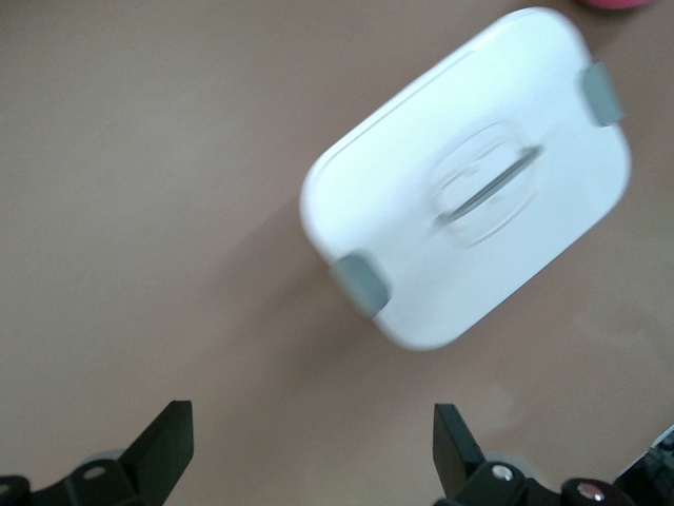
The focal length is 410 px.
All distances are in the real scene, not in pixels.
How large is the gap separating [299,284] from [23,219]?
30.3 cm

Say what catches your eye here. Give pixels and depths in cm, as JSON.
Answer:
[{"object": "box", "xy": [475, 179], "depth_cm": 40.7}]

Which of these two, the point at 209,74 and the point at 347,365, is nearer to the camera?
the point at 209,74

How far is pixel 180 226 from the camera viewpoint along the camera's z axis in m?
0.463

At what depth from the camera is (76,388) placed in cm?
47.4

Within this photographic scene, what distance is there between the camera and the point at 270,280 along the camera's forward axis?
1.631 ft

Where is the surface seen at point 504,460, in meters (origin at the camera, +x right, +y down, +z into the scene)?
(0.244, 0.301, 0.601)

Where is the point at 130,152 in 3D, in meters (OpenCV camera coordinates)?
(-0.226, -0.113, 0.436)

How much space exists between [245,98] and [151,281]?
23.4 cm

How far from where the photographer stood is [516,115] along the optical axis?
1.316 feet

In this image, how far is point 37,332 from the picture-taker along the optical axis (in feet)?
1.485

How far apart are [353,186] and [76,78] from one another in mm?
308

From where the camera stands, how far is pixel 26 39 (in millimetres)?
398

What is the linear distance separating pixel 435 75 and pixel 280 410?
0.438m

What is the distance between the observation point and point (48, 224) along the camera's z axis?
43.3 cm

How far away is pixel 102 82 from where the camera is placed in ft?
1.372

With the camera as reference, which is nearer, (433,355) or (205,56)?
(205,56)

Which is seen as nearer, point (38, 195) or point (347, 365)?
point (38, 195)
